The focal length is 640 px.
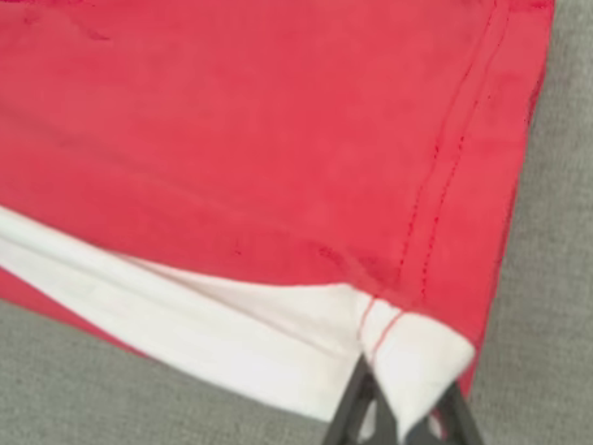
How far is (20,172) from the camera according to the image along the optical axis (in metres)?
0.20

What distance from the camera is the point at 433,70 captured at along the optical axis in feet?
0.63

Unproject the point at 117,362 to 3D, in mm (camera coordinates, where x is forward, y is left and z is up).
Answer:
(221, 60, -47)

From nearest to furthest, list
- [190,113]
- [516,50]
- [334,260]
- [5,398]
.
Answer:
[334,260]
[516,50]
[190,113]
[5,398]

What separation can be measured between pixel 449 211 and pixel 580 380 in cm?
5.6

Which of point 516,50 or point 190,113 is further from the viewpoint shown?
point 190,113

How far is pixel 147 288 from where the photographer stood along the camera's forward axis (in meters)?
0.16

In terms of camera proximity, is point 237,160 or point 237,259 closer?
point 237,259

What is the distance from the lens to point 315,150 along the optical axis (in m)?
0.20

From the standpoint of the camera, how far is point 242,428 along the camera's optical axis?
0.20m

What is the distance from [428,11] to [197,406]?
14.1 cm

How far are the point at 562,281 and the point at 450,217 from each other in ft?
0.12

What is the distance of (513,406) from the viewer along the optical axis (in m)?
0.16

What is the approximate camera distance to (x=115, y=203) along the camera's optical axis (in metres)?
0.19

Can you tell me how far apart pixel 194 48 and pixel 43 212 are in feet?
0.26

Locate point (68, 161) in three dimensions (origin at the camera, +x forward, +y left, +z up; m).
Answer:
(0.197, 0.065, 0.016)

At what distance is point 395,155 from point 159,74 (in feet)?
0.30

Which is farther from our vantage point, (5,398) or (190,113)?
(5,398)

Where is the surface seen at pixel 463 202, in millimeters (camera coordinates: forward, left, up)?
(165, -43, 5)

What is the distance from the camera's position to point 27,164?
19.8 centimetres

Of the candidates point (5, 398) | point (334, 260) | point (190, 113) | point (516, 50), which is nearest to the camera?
point (334, 260)

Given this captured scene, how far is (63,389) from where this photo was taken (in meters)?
0.23

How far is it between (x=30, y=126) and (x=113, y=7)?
67 mm
